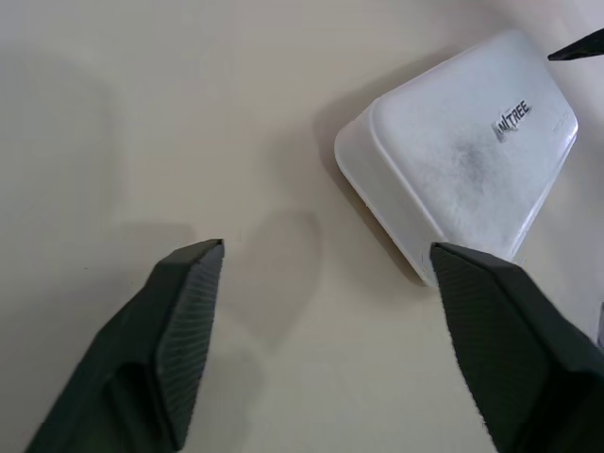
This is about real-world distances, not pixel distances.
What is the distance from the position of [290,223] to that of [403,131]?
0.053 meters

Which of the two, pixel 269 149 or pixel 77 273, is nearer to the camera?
pixel 77 273

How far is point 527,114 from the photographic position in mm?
182

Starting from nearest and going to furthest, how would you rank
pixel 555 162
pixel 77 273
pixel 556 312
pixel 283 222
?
1. pixel 556 312
2. pixel 77 273
3. pixel 283 222
4. pixel 555 162

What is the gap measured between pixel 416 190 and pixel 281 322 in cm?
6.5

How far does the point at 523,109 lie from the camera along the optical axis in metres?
0.181

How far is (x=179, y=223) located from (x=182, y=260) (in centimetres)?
3.5

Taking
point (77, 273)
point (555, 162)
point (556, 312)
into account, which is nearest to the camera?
point (556, 312)

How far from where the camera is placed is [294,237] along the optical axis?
0.426ft

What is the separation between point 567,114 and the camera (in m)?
0.206

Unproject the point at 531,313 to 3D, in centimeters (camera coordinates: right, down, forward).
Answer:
(4.0, 1.5, 6.4)

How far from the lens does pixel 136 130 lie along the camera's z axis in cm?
11.2

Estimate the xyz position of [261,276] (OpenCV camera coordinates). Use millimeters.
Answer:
(-13, 16, 120)

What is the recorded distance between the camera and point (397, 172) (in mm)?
131

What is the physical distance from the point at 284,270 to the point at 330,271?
18 millimetres

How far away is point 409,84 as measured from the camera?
14.8cm

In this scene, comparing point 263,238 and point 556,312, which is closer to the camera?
point 556,312

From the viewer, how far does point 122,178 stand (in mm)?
106

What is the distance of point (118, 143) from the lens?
0.356 feet

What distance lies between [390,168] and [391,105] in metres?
0.025

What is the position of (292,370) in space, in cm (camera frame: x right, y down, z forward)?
(-0.3, 4.4, 11.5)

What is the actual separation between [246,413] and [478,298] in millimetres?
70
